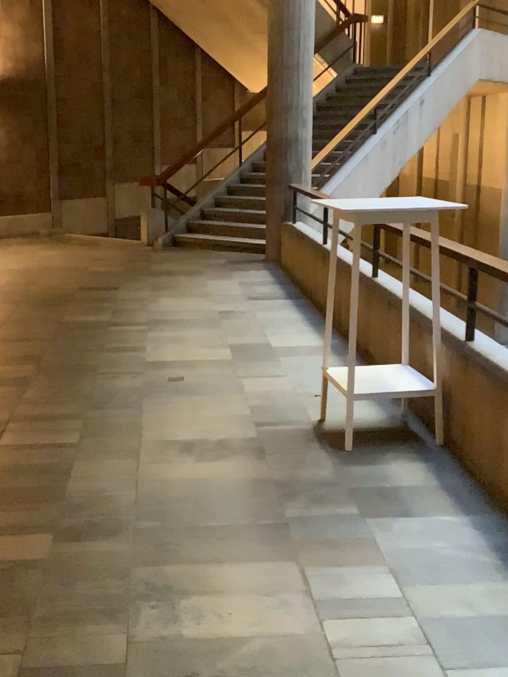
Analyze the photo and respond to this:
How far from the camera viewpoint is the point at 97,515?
3.46m

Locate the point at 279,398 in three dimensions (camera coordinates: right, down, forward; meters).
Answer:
(0.14, 0.34, 4.91)

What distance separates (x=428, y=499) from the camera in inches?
145

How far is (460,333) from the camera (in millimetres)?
4209

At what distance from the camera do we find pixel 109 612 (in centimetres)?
280

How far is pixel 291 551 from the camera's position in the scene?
10.5ft

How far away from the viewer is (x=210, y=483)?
12.4 feet

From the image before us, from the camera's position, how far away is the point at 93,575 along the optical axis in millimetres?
3011

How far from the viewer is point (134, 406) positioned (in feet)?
15.5

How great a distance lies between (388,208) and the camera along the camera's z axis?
13.2ft

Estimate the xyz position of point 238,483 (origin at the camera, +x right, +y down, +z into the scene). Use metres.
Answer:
(-0.07, 0.63, 3.80)

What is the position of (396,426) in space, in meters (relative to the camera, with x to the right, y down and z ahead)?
(0.73, 0.45, 4.47)
